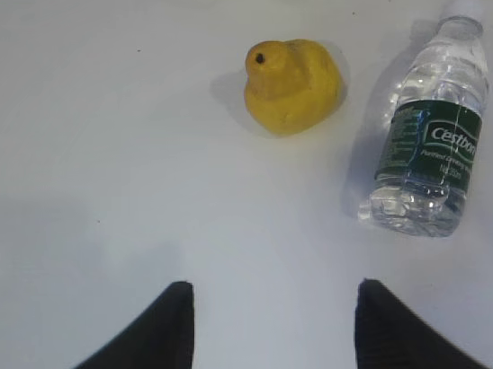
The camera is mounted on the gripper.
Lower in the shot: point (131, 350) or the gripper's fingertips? Point (131, 350).
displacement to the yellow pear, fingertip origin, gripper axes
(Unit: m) 0.017 m right; 0.033 m up; 0.218 m forward.
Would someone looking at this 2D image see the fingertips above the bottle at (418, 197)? Nope.
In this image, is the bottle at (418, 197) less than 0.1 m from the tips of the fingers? Nope.
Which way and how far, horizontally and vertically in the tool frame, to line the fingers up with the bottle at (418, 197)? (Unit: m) 0.096 m right; 0.031 m down.
